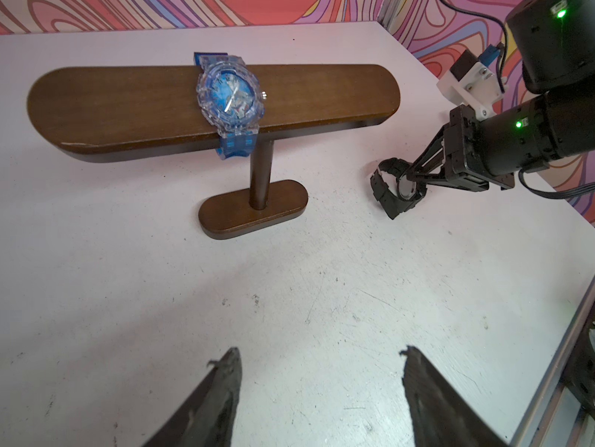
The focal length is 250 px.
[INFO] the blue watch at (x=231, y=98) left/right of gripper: Left
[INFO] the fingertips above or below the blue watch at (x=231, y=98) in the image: Below
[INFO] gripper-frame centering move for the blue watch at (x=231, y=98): Left by 53 millimeters and up by 81 millimeters
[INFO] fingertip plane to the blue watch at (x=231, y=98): 101 millimeters
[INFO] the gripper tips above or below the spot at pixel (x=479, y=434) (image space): Above
